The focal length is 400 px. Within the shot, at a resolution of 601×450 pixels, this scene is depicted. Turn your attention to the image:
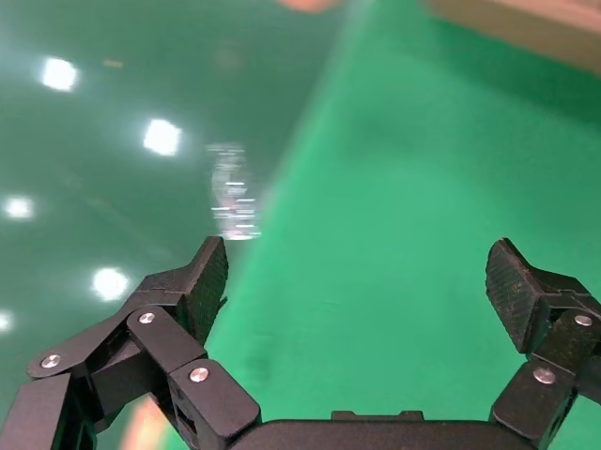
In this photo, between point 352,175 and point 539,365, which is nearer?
point 539,365

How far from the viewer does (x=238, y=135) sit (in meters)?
0.260

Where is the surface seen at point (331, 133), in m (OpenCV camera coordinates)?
(0.018, -0.052, 0.226)

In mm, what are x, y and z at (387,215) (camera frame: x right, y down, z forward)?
(47, -5, 214)

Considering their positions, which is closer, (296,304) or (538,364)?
(538,364)

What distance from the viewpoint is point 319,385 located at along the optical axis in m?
0.225

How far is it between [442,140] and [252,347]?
0.160m

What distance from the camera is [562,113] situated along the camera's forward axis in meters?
0.183

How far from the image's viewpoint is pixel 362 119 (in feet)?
0.719

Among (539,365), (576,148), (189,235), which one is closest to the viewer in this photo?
(539,365)

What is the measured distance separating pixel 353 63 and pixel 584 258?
151 mm

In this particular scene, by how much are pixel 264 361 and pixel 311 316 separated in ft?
0.132

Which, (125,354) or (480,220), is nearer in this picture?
(125,354)

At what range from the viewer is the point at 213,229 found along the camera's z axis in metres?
0.262

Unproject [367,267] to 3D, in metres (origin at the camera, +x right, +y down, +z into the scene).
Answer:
(0.037, 0.023, 0.218)

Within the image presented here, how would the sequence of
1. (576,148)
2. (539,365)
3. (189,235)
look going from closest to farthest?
(539,365)
(576,148)
(189,235)

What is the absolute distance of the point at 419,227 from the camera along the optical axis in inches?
8.20

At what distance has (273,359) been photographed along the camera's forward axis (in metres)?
0.236

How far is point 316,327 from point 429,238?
0.080 meters

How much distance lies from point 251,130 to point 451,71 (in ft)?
0.401

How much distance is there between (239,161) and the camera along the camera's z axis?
0.258 metres

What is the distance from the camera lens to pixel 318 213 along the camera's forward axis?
22.8 centimetres

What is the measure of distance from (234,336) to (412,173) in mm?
142
